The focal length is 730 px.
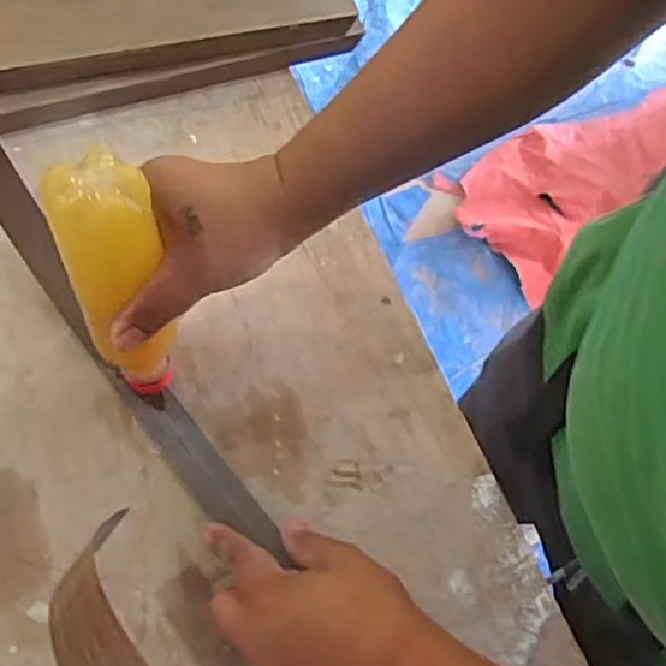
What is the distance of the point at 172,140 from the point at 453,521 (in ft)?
1.18

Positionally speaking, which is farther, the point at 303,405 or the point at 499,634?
the point at 303,405

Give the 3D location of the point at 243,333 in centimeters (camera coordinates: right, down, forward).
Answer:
(-6.4, 0.2, 51.4)

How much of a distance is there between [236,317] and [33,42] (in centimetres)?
26.9

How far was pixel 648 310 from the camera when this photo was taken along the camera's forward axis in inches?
11.67

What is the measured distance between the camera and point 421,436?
19.50 inches

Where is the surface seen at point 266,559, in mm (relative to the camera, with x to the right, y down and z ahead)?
(-36, 122, 387)

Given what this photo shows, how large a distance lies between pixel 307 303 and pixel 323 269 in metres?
0.03

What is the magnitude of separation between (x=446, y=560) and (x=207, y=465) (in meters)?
0.16

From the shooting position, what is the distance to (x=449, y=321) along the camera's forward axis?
140.5 cm

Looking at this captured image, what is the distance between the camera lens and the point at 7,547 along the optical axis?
0.42m

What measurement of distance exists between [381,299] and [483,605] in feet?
0.72

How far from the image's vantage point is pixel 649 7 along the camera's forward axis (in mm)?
356

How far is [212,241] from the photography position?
0.39 metres

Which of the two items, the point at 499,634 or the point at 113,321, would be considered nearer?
the point at 113,321

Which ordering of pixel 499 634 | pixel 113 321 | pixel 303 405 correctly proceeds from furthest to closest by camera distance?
pixel 303 405
pixel 499 634
pixel 113 321

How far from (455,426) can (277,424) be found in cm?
12.1

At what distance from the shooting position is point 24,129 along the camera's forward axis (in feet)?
1.87

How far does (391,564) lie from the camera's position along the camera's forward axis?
0.45 meters

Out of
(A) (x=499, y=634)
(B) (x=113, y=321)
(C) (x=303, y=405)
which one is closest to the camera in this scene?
(B) (x=113, y=321)

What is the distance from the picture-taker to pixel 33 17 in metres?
0.57

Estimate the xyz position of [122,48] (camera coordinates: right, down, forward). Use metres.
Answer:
(-0.166, -0.220, 0.572)
